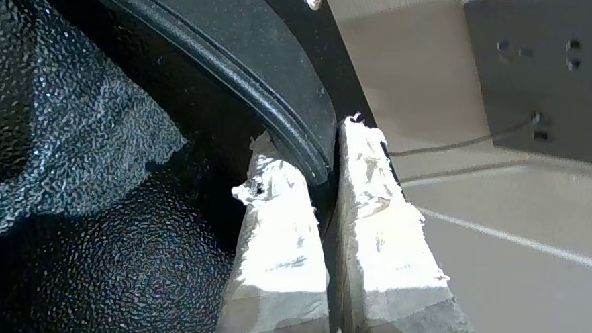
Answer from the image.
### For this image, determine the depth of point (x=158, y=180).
Estimated at 13.2 cm.

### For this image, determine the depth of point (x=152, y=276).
Estimated at 13.5 cm.

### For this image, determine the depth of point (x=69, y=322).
Estimated at 12.0 cm.

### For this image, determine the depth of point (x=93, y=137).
Estimated at 11.7 cm.

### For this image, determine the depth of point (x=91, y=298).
Estimated at 12.3 cm.

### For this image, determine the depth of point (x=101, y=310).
Estimated at 12.6 cm.

